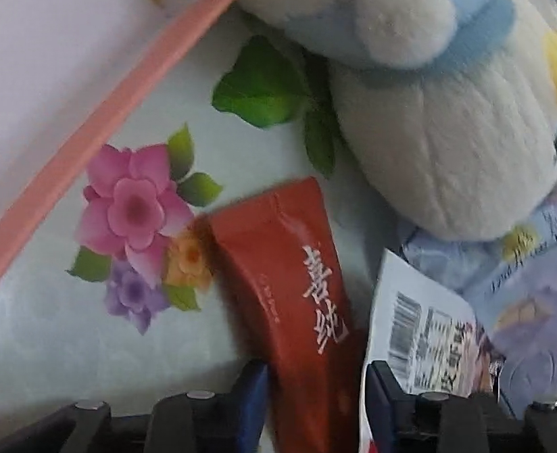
**If you measured from the camera, would the spot at (449, 353) or the spot at (501, 92) be closer?**
the spot at (501, 92)

**If you measured from the camera, would the spot at (543, 316) or the spot at (495, 62) be closer?**
the spot at (495, 62)

**If you measured from the camera, would the spot at (255, 58) or the spot at (438, 349) be closer?**
the spot at (255, 58)

**Give me the depth of the spot at (274, 203).**
approx. 0.174 m

**For the log: distance between the spot at (255, 58) and the spot at (438, 349)?**
approx. 0.146 m

